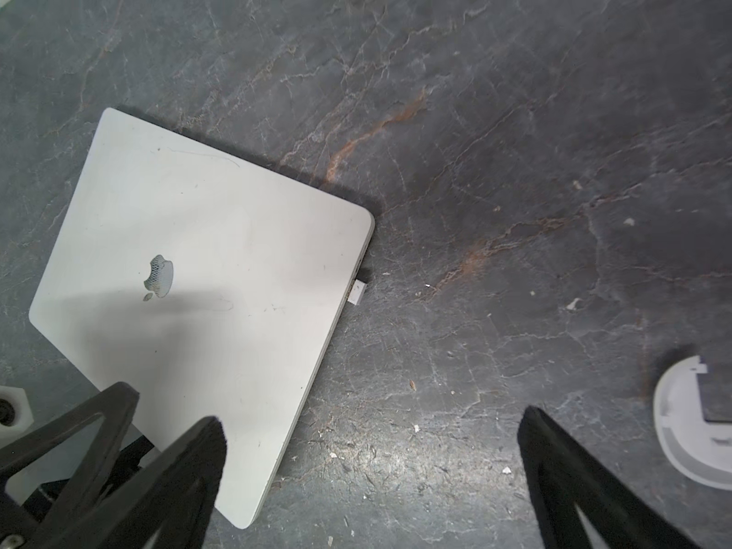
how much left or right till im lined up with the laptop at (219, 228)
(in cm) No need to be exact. left 12 cm
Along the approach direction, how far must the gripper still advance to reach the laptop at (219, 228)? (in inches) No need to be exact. approximately 7 in
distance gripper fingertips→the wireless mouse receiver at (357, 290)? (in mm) approximately 119 mm
